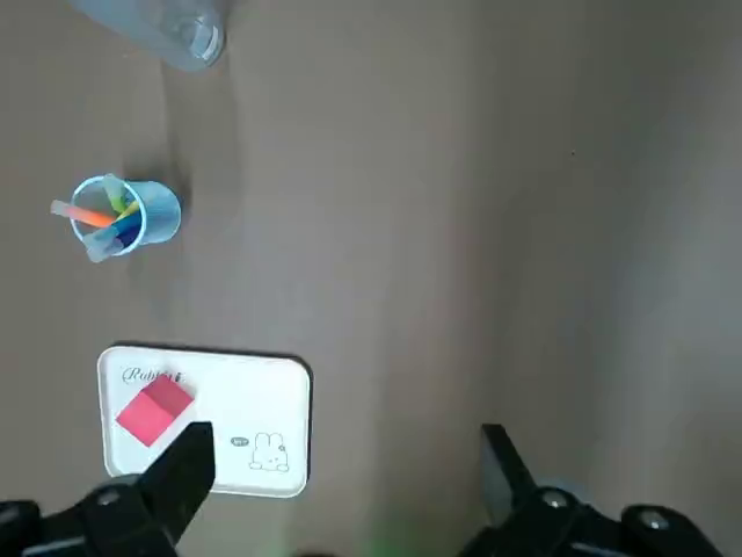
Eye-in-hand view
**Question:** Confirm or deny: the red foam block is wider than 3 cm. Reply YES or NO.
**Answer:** YES.

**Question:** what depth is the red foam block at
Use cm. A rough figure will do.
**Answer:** 59 cm.

